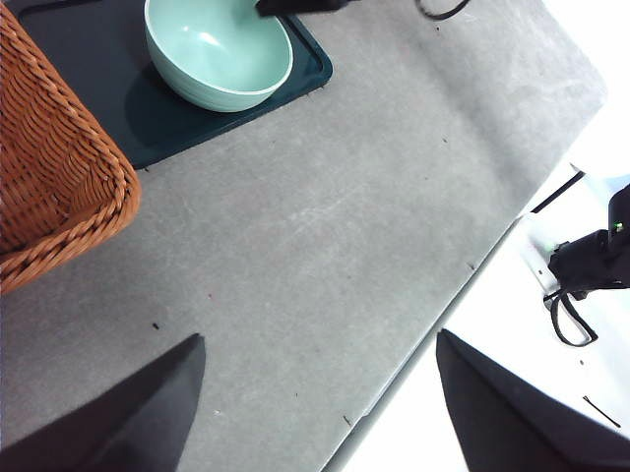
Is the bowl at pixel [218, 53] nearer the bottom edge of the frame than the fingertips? no
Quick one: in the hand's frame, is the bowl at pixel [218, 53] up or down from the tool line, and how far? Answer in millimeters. 85mm up
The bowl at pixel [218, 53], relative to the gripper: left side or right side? left
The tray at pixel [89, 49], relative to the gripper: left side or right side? left
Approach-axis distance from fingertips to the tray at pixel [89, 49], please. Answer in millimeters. 288mm
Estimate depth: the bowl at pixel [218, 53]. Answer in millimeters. 423mm
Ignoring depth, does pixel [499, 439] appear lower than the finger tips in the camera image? yes
